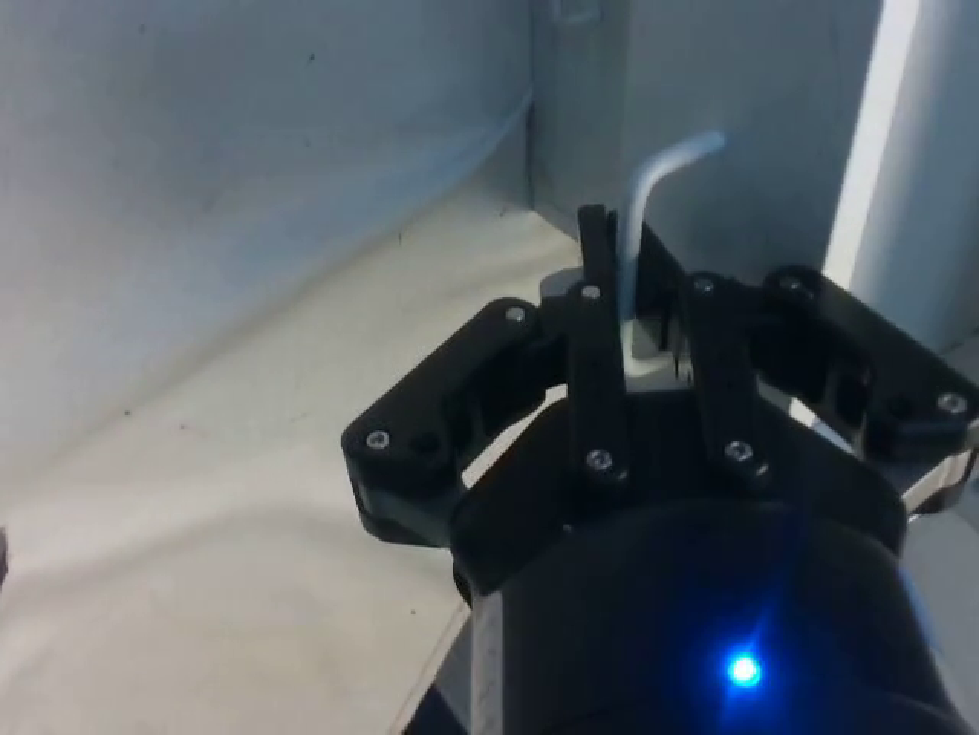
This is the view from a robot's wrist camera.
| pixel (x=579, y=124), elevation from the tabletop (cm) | 4 |
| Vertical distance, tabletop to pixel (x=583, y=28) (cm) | 5 |
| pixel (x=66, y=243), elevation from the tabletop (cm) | 0 |
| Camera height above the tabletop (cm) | 43 |
